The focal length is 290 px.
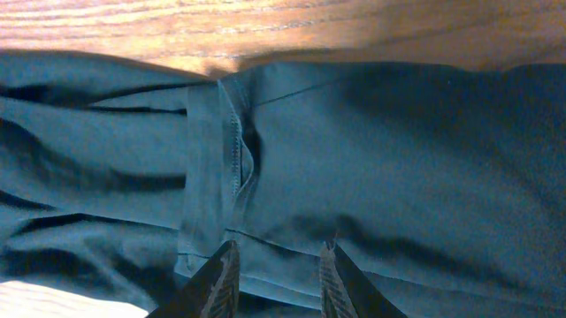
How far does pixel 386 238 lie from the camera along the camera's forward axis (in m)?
0.18

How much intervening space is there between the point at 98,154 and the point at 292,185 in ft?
0.48

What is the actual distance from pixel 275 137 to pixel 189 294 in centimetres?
12.6

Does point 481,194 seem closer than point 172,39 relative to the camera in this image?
Yes

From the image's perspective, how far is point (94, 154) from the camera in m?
0.21

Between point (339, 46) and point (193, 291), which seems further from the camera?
point (339, 46)

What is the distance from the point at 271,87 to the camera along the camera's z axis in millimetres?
176

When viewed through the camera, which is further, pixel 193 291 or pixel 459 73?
pixel 459 73

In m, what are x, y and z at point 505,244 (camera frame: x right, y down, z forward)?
(0.132, 0.051, 0.167)

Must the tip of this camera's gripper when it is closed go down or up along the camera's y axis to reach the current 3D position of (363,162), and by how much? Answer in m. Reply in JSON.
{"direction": "up", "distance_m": 0.032}

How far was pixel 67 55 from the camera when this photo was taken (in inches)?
8.36

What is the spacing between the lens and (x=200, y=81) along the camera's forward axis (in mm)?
195

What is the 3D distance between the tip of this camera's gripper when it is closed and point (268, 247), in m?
0.10

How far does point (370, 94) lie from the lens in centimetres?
16.5

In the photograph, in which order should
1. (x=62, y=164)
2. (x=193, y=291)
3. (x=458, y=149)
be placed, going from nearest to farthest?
(x=193, y=291)
(x=458, y=149)
(x=62, y=164)

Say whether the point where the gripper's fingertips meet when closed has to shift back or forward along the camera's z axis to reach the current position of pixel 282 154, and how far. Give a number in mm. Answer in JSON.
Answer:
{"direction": "forward", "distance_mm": 84}

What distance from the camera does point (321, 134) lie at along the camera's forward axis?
17.0cm

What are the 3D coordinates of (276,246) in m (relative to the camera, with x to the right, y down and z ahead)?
(-0.003, 0.058, 0.187)

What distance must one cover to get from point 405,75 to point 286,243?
0.12 meters

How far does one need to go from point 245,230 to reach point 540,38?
20.1 cm

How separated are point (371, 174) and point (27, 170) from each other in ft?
0.81

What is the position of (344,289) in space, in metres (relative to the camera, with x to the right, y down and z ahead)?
(0.015, 0.030, 0.065)

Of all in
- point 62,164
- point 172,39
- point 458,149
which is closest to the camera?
point 458,149

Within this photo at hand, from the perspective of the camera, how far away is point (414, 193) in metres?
0.17

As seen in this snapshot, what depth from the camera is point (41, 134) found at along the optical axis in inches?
8.55

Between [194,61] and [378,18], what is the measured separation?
0.12 meters

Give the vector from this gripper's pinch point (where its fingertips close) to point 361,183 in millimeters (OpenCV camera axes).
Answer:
(49, -19, 77)
